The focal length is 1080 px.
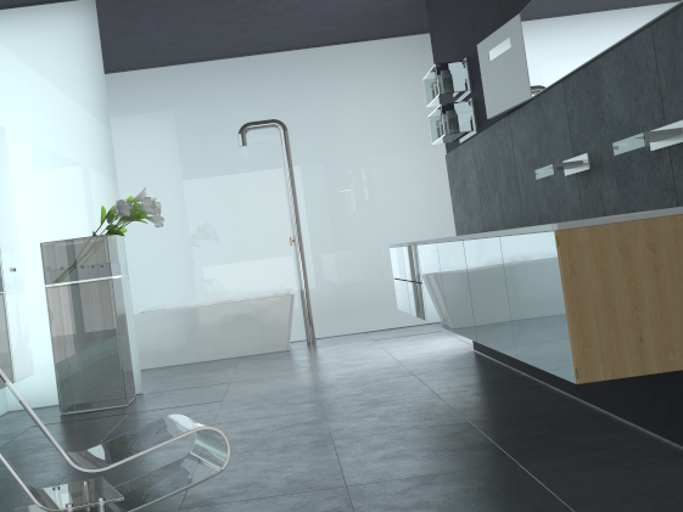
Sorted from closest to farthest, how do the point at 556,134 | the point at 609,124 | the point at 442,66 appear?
the point at 609,124 → the point at 556,134 → the point at 442,66

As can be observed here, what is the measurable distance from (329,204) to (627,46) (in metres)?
9.25

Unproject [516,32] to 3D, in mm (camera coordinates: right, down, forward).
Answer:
(1094, -1399, 6722)

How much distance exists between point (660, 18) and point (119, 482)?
3628 millimetres

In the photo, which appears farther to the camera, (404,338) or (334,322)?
(334,322)

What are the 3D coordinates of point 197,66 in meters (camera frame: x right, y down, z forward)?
(-1.88, -2.48, 13.92)

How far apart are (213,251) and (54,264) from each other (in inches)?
188

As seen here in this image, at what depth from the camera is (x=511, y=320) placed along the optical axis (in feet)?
15.4

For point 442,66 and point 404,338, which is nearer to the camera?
point 442,66

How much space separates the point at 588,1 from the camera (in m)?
5.27

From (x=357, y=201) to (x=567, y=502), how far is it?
9901 mm

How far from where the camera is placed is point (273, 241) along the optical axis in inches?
550

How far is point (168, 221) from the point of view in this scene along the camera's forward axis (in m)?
13.9

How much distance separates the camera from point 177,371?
12.0 metres

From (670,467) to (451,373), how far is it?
4.08 metres

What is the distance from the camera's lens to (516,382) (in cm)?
777

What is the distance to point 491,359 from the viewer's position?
936 centimetres

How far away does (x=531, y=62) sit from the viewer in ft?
21.4

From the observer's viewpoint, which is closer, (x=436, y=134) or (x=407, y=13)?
(x=436, y=134)

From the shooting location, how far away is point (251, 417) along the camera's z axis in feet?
25.2

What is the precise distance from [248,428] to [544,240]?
12.3 feet

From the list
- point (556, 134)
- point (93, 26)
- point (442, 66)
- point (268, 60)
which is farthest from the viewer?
point (268, 60)

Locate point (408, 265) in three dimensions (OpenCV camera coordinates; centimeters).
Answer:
(50, 7, 813)
